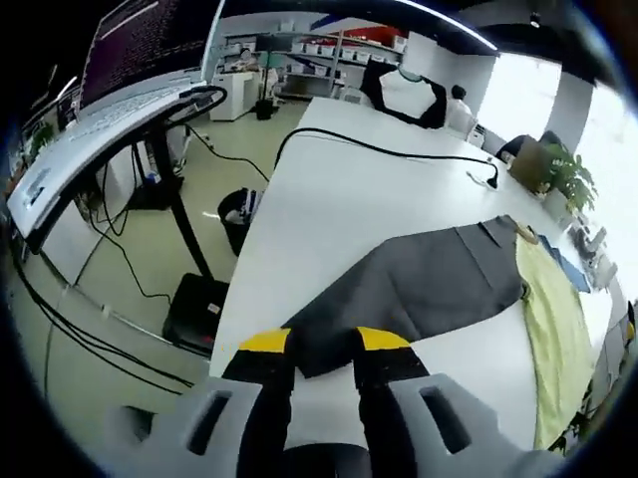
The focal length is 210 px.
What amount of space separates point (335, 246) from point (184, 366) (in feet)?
3.005

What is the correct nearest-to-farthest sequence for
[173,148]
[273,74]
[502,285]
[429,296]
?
[429,296], [502,285], [173,148], [273,74]

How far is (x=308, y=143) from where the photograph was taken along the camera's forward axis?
351 millimetres

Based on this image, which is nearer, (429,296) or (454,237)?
(429,296)

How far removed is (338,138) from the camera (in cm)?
39.6

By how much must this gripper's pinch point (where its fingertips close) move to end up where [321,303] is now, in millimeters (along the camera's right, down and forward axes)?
(-1, -4, 15)

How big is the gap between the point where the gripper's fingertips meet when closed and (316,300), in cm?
2.0

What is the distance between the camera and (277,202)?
8.66 inches

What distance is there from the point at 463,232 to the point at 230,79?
10.617ft

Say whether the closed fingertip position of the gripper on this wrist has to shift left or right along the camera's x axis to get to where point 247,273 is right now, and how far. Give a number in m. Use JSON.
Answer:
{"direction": "left", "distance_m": 0.059}

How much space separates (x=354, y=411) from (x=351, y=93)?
254.0cm

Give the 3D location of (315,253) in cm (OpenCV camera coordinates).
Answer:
(-1.0, 1.5, 18.1)

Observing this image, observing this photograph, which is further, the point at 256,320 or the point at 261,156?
the point at 261,156

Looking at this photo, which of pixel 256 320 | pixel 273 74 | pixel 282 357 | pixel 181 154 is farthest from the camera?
pixel 273 74

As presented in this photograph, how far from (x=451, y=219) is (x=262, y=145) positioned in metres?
2.241

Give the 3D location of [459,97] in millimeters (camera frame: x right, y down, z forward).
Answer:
(1762, -1853, 1901)

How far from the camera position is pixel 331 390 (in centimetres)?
10.5

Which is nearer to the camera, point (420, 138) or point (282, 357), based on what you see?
point (282, 357)

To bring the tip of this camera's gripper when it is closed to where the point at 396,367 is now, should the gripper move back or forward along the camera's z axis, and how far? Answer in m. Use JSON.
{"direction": "back", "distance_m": 0.057}

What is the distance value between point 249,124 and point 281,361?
10.344 ft

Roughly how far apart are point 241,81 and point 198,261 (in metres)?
3.156

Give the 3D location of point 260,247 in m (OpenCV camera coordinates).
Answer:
(-0.057, 0.010, 0.175)

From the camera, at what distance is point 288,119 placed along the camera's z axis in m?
2.887

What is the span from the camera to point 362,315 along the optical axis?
0.136 m

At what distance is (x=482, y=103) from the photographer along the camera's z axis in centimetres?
258.0

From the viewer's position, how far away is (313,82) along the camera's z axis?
3784mm

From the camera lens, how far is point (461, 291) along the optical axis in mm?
175
